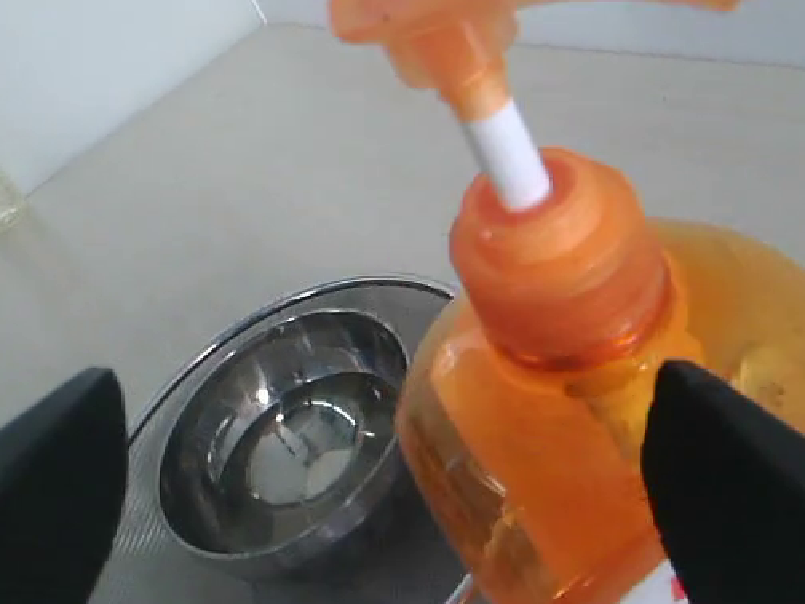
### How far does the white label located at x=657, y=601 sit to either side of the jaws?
right: 4.9 centimetres

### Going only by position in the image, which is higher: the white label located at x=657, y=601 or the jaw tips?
the jaw tips

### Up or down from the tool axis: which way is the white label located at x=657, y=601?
down

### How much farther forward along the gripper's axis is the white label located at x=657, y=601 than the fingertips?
approx. 0.7 centimetres

